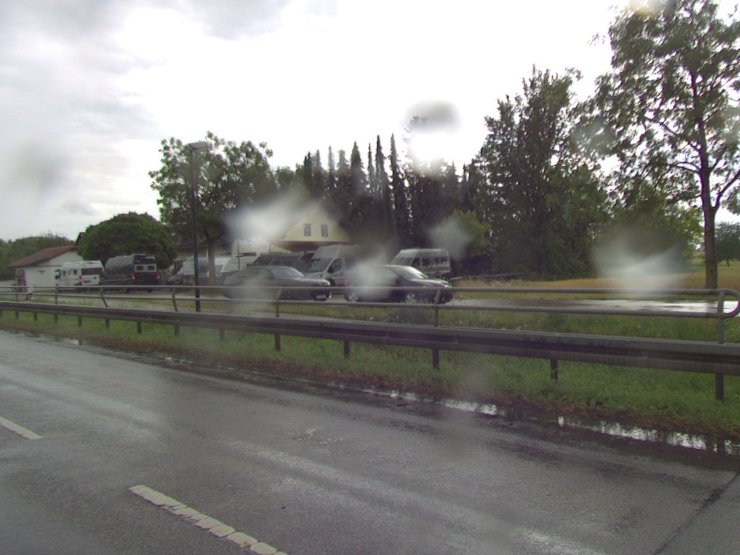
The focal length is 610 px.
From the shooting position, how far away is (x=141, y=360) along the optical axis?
472 inches

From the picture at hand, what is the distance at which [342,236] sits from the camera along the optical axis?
6201cm

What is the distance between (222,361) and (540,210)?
27.7m

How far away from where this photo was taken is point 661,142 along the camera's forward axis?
22354mm

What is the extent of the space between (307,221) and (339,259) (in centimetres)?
2536

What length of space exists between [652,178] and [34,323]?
72.6 ft

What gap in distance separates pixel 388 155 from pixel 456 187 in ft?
37.6

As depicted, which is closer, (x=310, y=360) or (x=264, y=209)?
(x=310, y=360)

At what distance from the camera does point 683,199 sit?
71.1 ft

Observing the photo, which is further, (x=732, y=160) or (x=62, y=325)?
(x=732, y=160)

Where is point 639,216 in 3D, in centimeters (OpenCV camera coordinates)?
(1101, -243, 2438)

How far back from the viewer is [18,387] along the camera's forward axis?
29.6 feet

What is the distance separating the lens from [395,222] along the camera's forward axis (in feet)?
217

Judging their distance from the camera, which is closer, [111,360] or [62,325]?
[111,360]

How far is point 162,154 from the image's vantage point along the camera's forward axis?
39325 mm

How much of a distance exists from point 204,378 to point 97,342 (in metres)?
4.02

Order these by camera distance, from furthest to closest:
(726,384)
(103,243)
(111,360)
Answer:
(103,243), (111,360), (726,384)

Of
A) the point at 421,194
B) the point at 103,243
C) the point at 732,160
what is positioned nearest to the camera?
the point at 732,160

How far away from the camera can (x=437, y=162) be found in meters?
67.0

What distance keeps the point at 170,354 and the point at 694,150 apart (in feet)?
65.1

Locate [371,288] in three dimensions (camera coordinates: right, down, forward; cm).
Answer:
(3, 18, 1023)

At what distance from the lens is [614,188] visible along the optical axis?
22313 mm

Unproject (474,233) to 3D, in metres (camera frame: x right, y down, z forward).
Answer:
(7.47, -3.04, 43.49)
